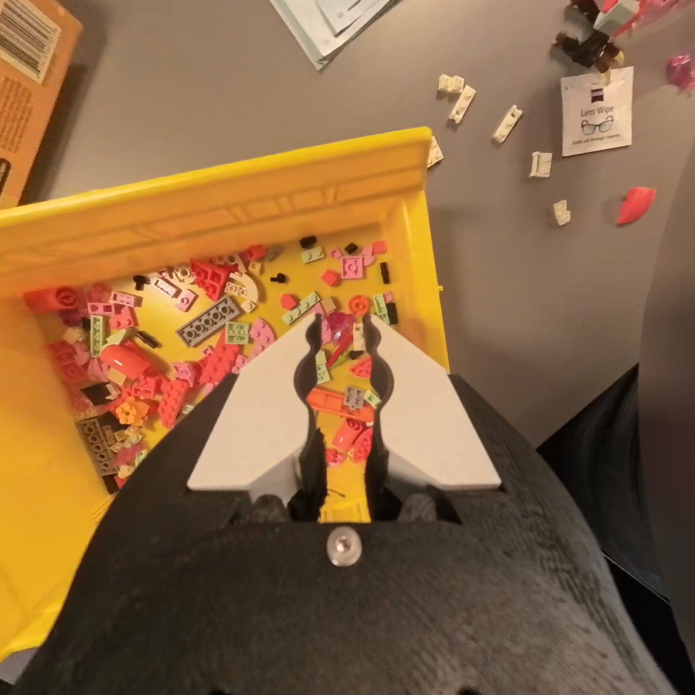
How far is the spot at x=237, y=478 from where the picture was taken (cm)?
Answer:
6cm
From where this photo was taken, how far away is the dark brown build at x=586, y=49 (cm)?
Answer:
20cm
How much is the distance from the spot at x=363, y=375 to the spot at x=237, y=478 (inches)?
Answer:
7in
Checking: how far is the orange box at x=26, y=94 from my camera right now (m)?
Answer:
0.17m
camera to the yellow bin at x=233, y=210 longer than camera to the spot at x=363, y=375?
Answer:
no
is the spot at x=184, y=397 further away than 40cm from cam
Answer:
no
